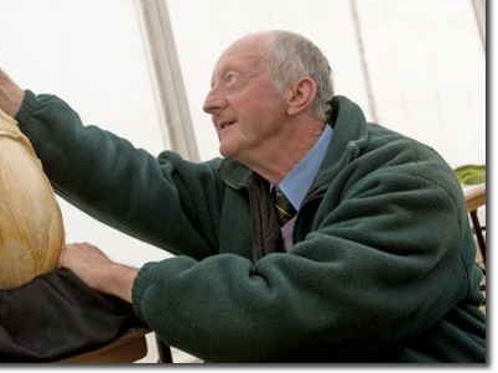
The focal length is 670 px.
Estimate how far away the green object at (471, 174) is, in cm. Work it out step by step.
Edges: (454, 171), (485, 169)
Real size ≈ 15.0 cm
Size in the image = √((485 − 454)² + (171 − 169)²) = 31 px
Depth = focal length × real size / size in the image = 670 × 15.0 / 31 = 324.2 cm
